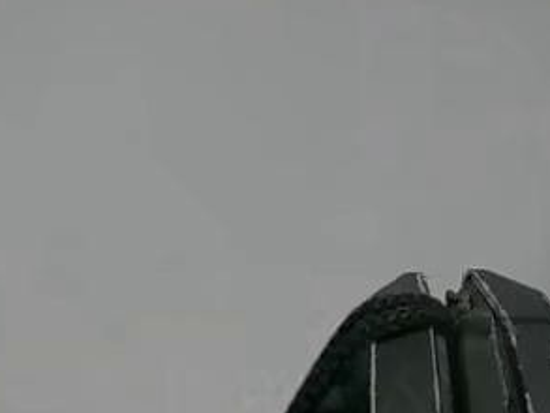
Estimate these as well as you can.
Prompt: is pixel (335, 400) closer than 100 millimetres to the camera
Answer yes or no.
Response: Yes.

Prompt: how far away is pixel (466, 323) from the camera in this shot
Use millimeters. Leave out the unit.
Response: 78

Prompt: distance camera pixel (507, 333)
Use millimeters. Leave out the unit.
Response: 75

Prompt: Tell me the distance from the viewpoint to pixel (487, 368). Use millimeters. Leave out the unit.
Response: 71

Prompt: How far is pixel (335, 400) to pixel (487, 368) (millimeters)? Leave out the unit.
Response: 15

